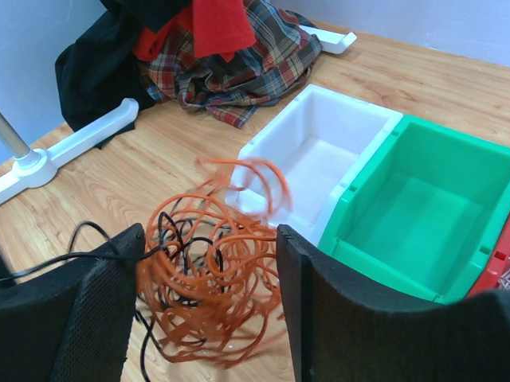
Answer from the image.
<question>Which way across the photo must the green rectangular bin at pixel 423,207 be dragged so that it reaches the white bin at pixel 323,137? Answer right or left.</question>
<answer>left</answer>
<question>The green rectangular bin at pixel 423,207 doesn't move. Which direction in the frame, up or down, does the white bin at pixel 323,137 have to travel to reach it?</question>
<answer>down</answer>
